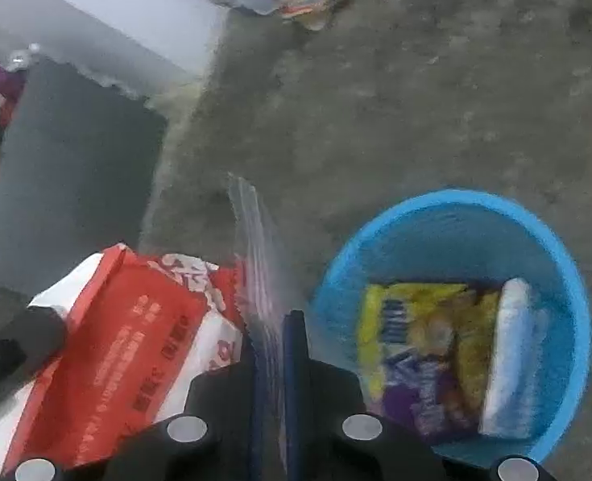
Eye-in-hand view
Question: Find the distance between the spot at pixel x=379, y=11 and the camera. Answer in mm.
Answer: 876 millimetres

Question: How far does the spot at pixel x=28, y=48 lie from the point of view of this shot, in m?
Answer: 1.079 metres

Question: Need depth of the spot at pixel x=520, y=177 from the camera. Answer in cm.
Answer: 60.0 centimetres

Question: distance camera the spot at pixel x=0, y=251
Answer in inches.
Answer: 37.7 inches

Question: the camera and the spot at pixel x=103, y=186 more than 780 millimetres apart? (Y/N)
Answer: Y

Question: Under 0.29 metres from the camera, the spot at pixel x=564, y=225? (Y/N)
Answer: N

